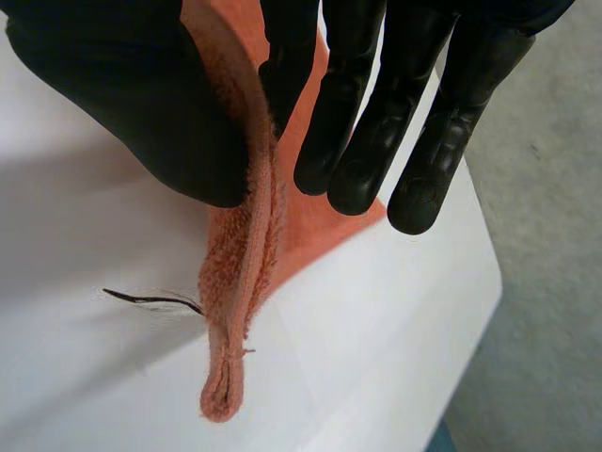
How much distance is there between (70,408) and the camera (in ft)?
0.647

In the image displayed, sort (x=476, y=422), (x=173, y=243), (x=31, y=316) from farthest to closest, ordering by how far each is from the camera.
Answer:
(x=476, y=422) → (x=173, y=243) → (x=31, y=316)

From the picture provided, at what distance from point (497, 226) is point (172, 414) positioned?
2.129 feet

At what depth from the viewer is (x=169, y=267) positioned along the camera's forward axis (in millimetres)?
237

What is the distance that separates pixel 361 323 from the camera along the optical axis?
36.8 cm

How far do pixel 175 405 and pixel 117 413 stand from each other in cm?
3.5

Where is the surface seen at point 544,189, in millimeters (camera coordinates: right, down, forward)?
(416, -56, 620)

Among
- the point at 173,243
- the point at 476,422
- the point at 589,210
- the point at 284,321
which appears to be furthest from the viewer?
the point at 476,422

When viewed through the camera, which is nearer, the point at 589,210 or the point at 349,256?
the point at 349,256

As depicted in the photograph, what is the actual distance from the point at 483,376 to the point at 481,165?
1.514 feet

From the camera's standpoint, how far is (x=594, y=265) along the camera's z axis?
1.995 ft

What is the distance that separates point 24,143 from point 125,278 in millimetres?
89

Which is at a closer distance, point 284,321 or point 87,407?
point 87,407

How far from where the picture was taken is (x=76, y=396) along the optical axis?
0.200 meters

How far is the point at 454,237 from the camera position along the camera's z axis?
556 millimetres

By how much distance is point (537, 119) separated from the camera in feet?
1.954

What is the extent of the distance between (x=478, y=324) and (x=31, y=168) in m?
0.596

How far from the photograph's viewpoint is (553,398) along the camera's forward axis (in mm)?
717

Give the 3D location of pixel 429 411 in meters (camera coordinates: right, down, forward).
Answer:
(0.158, 0.225, 0.441)

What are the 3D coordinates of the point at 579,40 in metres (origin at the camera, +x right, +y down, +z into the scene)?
(0.411, -0.265, 0.535)

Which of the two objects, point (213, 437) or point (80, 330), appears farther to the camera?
point (213, 437)

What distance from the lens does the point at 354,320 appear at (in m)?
0.361

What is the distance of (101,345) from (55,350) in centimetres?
2.2
